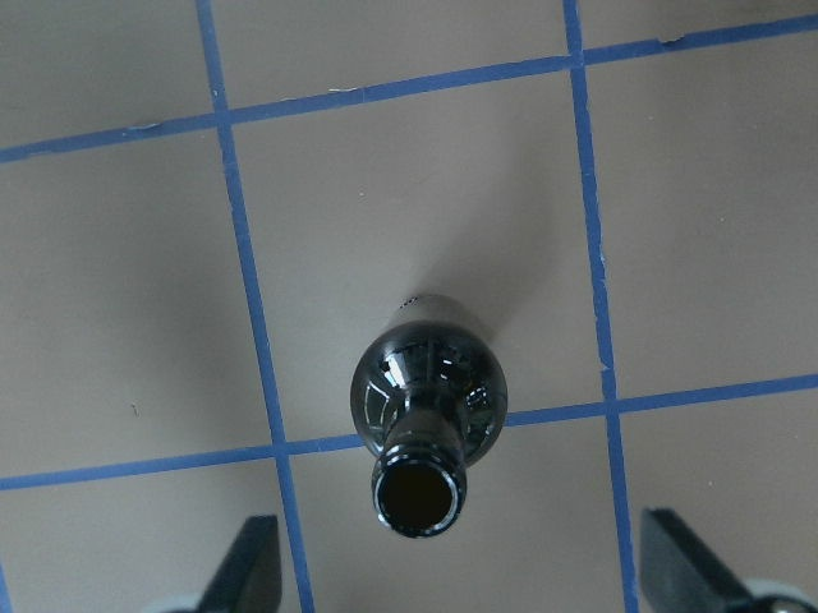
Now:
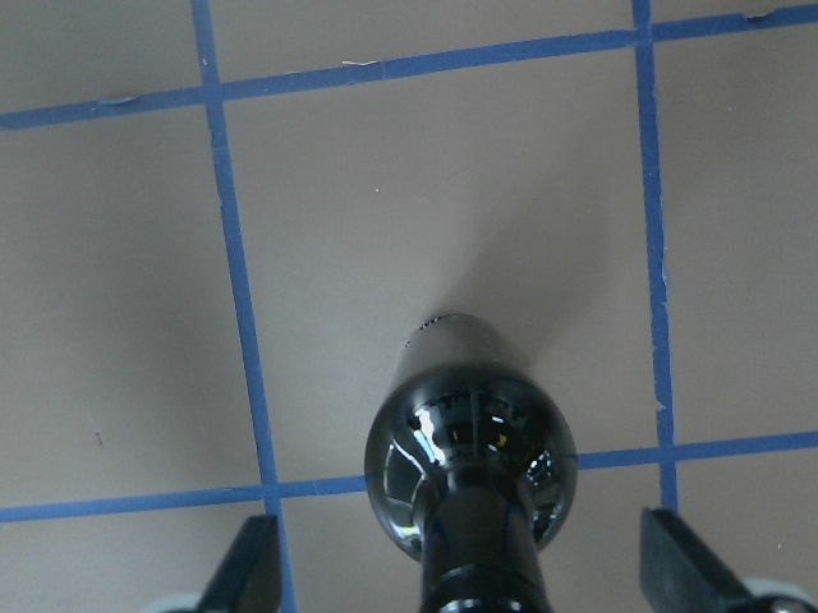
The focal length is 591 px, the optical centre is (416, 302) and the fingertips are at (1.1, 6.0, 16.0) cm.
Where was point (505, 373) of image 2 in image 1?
[459, 331]
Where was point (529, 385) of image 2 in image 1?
[479, 341]
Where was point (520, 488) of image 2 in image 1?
[459, 407]
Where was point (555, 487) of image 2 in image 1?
[488, 411]
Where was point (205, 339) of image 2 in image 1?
[221, 323]
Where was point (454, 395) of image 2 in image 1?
[415, 344]
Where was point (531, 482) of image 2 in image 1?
[468, 406]
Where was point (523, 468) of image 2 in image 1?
[463, 393]
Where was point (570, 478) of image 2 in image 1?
[501, 407]
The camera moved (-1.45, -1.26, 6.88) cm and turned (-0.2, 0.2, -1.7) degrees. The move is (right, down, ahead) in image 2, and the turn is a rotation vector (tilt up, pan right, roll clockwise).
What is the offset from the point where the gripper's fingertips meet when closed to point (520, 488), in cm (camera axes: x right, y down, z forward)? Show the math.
Same point in image 1: (459, 407)
Lens distortion: small
Corrected for the turn = (459, 407) rotated by (0.2, -0.2, 1.7) degrees = (454, 406)
Parallax in y = 406 - 488 = -82 px
Pixels from centre = 406 - 302 = 104 px
Depth = (focal length * move down - pixels from centre * move ahead) / parallax = (591 * (-1.26) - 104 * 6.88) / (-82) = (-744.66 - 715.52) / (-82) = -1460.18 / (-82) = 17.8 cm
Right of the camera = (x - centre x) * depth / focal length = (520 - 416) * 17.8 / 591 = 3.1 cm
Down from the camera = (y - centre y) * depth / focal length = (488 - 302) * 17.8 / 591 = 5.6 cm
Offset = (right, down, depth) - fingertips = (3.1, 5.6, 17.8) - (1.1, 6.0, 16.0) = (2.0, -0.4, 1.8) cm
Would the fingertips close on that exact spot? no
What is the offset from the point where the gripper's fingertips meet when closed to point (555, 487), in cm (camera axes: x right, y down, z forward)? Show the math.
Same point in image 1: (488, 411)
Lens distortion: small
Corrected for the turn = (488, 411) rotated by (0.2, -0.2, 1.7) degrees = (483, 411)
Parallax in y = 411 - 487 = -76 px
Pixels from centre = 411 - 302 = 109 px
Depth = (focal length * move down - pixels from centre * move ahead) / parallax = (591 * (-1.26) - 109 * 6.88) / (-76) = (-744.66 - 749.92) / (-76) = -1494.58 / (-76) = 19.7 cm
Right of the camera = (x - centre x) * depth / focal length = (555 - 416) * 19.7 / 591 = 4.6 cm
Down from the camera = (y - centre y) * depth / focal length = (487 - 302) * 19.7 / 591 = 6.2 cm
Offset = (right, down, depth) - fingertips = (4.6, 6.2, 19.7) - (1.1, 6.0, 16.0) = (3.5, 0.2, 3.7) cm
Would the fingertips close on that exact spot? no
